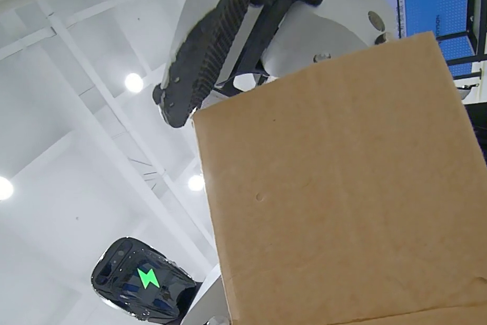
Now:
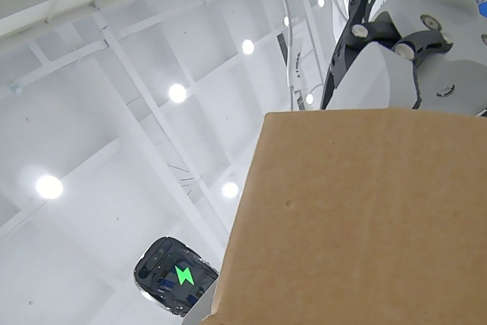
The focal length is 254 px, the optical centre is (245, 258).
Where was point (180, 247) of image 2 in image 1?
[143, 248]
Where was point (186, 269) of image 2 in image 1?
[150, 271]
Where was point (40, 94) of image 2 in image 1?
out of view
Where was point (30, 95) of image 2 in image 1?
out of view
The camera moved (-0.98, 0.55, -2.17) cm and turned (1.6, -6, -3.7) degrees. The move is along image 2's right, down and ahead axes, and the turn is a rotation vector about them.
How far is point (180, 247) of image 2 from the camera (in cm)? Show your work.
In image 1: (143, 248)
Lens distortion: small
Without the rotation = (143, 248) rotated by (-1.6, 6, 3.7) degrees = (173, 250)
Shift in x = 173 − 180 = -7 px, too small to triangulate
Estimated depth ≈ 60.8 cm
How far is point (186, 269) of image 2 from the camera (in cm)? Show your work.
In image 1: (150, 271)
Lens distortion: small
Without the rotation = (150, 271) rotated by (-1.6, 6, 3.7) degrees = (178, 272)
Shift in x = 178 − 186 = -8 px, too small to triangulate
Estimated depth ≈ 59.7 cm
